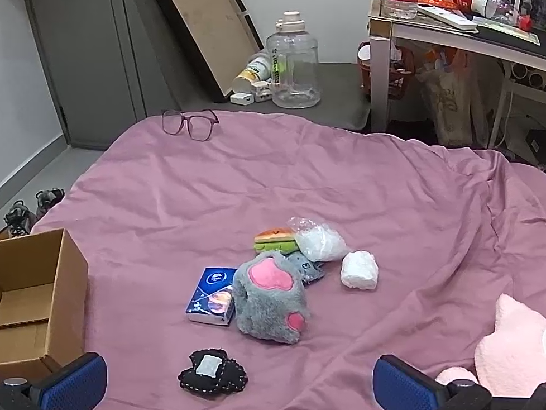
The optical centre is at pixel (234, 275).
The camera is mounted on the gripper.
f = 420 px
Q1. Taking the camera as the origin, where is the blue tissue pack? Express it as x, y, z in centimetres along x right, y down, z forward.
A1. (-3.0, 5.7, 48.6)

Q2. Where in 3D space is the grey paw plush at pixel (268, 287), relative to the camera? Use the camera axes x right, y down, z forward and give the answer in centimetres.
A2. (3.1, 3.2, 42.9)

